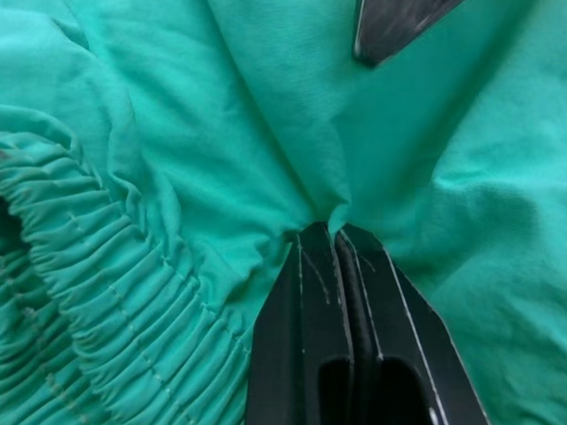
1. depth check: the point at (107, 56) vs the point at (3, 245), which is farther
The more distant is the point at (107, 56).
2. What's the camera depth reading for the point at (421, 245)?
That's 3.4 in.
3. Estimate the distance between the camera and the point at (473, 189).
3.1 in.
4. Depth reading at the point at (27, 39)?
It's 3.1 in away.
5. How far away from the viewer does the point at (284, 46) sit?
Looks like 3.1 in.
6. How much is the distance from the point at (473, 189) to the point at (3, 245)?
It's about 3.5 in.
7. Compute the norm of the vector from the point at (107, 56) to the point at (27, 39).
approx 0.7 in
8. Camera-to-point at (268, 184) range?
3.7 in, roughly.
